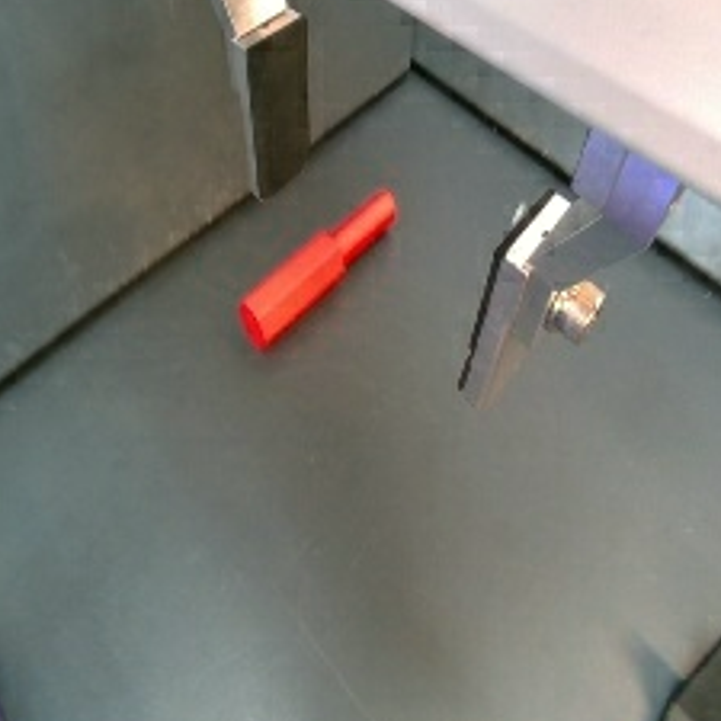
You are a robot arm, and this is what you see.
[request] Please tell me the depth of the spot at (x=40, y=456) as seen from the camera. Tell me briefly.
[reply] Approximately 0.218 m.
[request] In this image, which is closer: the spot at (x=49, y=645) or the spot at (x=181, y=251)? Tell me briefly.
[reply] the spot at (x=49, y=645)
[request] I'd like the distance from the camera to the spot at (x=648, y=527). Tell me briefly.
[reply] 0.225 m or so.
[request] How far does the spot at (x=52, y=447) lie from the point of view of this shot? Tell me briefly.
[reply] 0.221 m or so.
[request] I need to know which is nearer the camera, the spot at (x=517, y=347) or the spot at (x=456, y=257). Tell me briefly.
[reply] Closer: the spot at (x=517, y=347)
